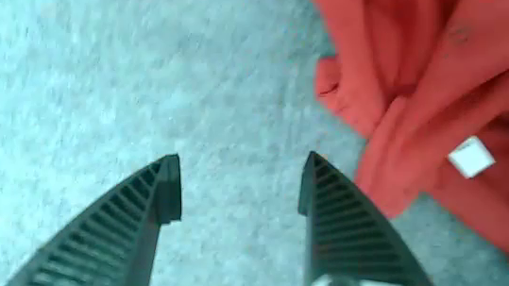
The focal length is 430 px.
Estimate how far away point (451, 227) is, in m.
0.25
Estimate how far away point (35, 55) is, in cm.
28.6
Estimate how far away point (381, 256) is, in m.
0.09
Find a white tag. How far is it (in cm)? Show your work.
Position in the image: (469, 157)
Edges: (458, 169), (485, 147)
Apparent size = sqrt((485 - 458)^2 + (169 - 147)^2) = 35 px
Actual size: about 1.9 cm
Distance = focal length * actual size / apparent size = 430 * 1.9 / 35 = 23.3 cm
